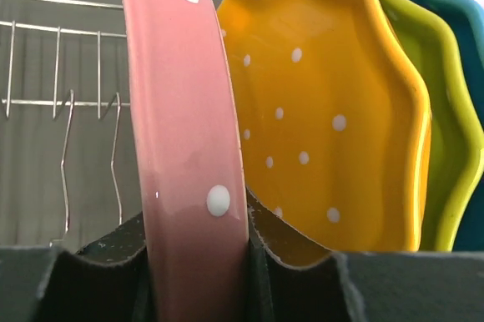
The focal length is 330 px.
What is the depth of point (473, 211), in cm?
12.7
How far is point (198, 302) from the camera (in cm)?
7.5
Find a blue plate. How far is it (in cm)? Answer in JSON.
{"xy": [461, 12], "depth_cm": 13.1}
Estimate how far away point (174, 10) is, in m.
0.085
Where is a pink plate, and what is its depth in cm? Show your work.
Position in the image: (184, 120)
Edges: (135, 142), (237, 130)
Size in the image = √((237 - 135)² + (142 - 130)²) = 103 px
Actual size ≈ 2.6 cm
Distance = focal length × actual size / size in the image = 330 × 2.6 / 103 = 8.3 cm
